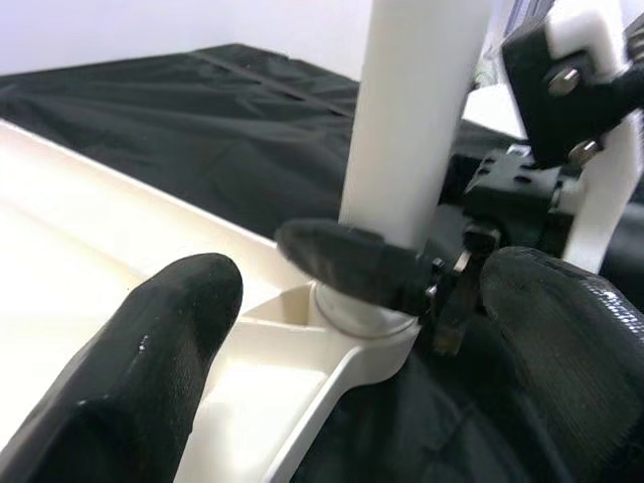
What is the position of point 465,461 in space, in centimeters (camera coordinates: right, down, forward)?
(5.4, 8.6, 15.9)

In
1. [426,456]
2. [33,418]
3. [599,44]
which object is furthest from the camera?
[426,456]

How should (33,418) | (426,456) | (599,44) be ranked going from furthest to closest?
(426,456)
(599,44)
(33,418)

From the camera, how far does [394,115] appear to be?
0.121 metres

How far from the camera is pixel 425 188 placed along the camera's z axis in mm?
130

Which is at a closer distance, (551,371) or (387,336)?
(551,371)

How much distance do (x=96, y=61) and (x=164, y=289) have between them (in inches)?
24.64

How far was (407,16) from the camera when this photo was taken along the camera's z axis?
0.354 feet

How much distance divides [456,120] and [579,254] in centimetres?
5.5

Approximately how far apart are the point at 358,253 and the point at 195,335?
0.209 feet

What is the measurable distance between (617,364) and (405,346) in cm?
11.6

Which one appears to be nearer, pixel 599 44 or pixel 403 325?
pixel 599 44

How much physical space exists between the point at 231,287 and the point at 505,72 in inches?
3.68

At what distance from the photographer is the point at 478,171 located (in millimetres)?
148

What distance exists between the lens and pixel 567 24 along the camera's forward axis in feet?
0.328

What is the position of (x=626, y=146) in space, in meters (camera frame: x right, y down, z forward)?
(0.083, -0.026, 0.113)

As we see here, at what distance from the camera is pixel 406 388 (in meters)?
0.184

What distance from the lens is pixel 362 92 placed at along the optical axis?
0.127 m

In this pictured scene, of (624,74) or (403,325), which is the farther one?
(403,325)

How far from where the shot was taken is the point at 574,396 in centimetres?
6.6

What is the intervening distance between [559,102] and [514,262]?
0.171 ft

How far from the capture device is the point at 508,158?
0.487 feet

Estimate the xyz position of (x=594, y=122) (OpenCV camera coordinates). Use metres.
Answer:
(0.071, -0.032, 0.109)
